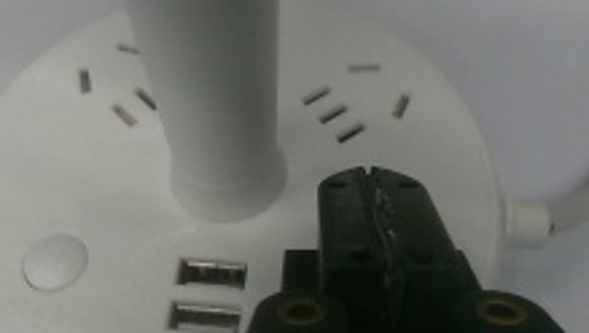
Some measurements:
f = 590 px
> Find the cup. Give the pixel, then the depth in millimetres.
I can't tell, because I don't see any cup.
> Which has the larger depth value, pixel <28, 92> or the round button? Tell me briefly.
Pixel <28, 92>, by depth.
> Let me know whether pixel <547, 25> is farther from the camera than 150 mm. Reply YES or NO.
YES
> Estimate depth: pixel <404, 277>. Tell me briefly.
76 mm from the camera.
